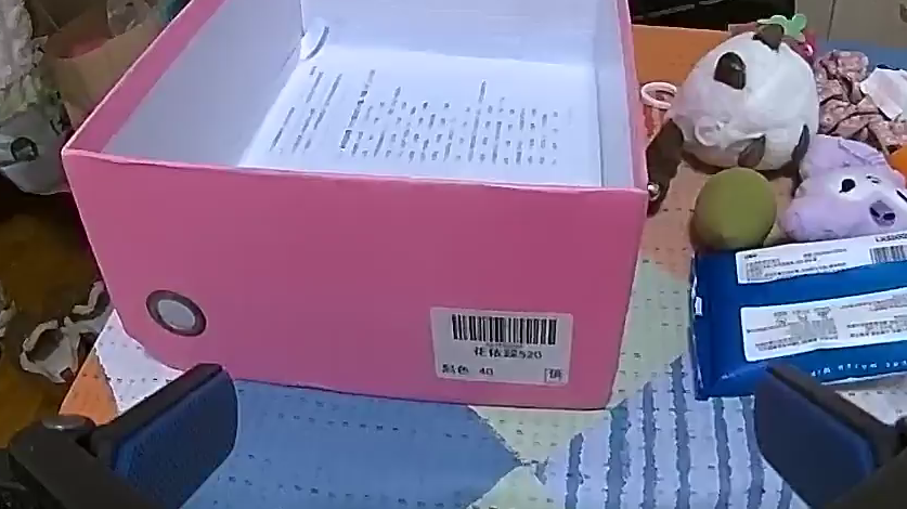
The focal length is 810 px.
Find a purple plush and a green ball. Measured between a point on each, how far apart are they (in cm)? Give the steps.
Purple plush: at (858, 193), depth: about 35.6 cm
Green ball: at (734, 204), depth: about 35.6 cm
Offset across the image: about 6.4 cm
Depth offset = 35.6 - 35.6 = 0.0 cm
Total distance = sqrt(offset across the image^2 + depth offset^2) = sqrt(6.4^2 + 0.0^2) = 6.4 cm
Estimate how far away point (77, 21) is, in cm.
115.3
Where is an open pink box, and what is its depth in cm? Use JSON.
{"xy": [360, 274], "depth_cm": 26.7}
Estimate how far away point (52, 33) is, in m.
1.260
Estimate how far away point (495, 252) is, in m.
0.252
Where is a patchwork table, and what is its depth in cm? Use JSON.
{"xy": [436, 491], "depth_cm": 27.6}
